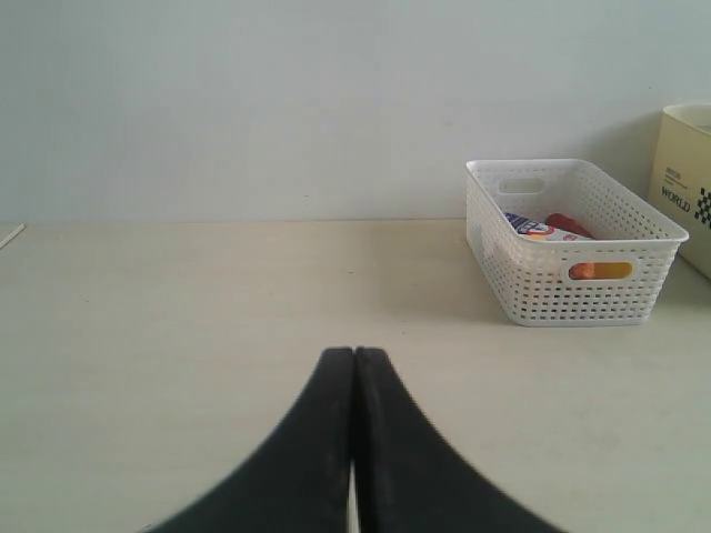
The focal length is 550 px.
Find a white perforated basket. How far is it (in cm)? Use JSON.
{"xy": [524, 269], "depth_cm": 45.5}
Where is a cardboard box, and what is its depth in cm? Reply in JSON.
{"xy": [680, 189], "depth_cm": 58.5}
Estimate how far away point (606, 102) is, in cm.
62.4
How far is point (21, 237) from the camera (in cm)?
64.0
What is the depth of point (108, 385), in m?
0.414
